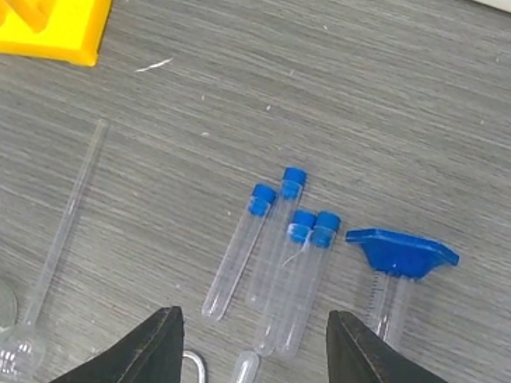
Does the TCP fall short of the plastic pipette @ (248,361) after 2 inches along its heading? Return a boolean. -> True
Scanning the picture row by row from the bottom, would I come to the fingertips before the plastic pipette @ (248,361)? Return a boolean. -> False
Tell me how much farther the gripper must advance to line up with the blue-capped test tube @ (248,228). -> About 137 millimetres
